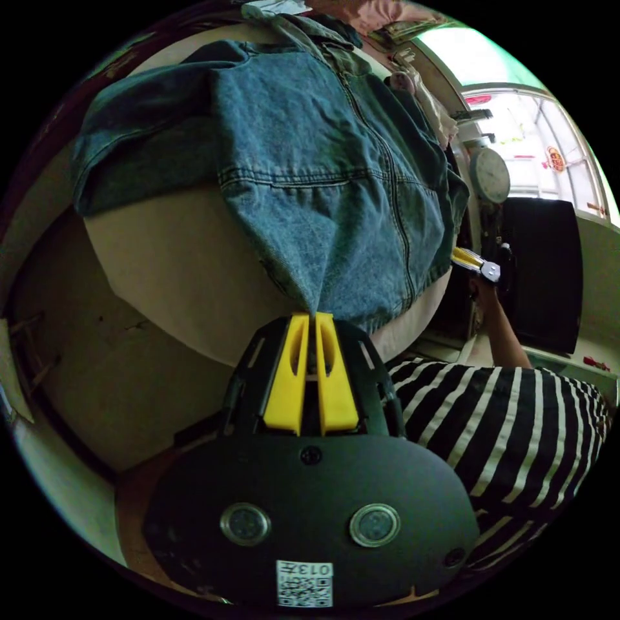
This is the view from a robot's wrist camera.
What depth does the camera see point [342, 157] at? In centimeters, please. 16.0
